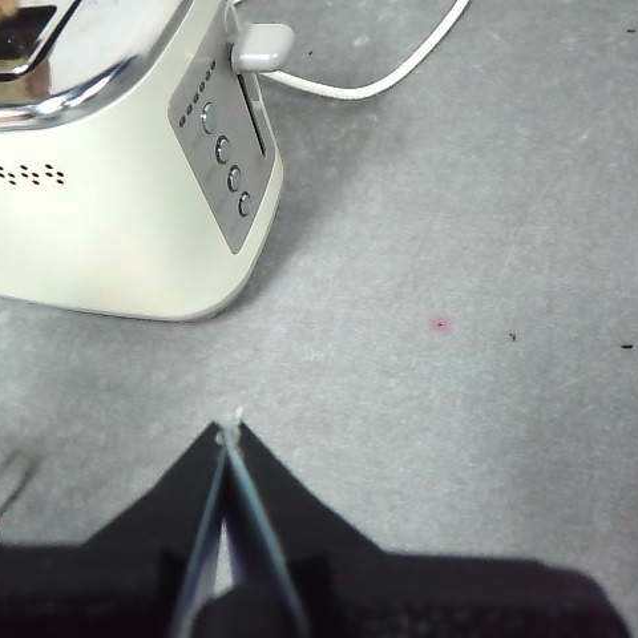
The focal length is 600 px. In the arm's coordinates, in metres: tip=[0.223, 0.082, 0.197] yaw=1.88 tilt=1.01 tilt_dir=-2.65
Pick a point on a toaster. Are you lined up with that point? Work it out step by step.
Toaster: pixel (69, 200)
Where the gripper would land if it went straight down: (344, 596)
Offset right in the picture ~ -0.095 m
Offset up in the picture ~ 0.149 m
Picture right, in the arm's axes = (cos(yaw), sin(yaw)) = (cos(1.88), sin(1.88)) = (-0.304, 0.953)
Picture up, in the arm's axes = (-sin(yaw), cos(yaw)) = (-0.953, -0.304)
Move = offset right * picture right + offset up * picture up = -0.095 * (-0.304, 0.953) + 0.149 * (-0.953, -0.304) = (-0.113, -0.136) m
New position = tip + move = (0.223, 0.082) + (-0.113, -0.136) = (0.110, -0.054) m
Length of the move = sqrt((-0.113)**2 + (-0.136)**2) = 0.177 m
Lined up (within 0.02 m)? 0.177 >= 0.02, so no
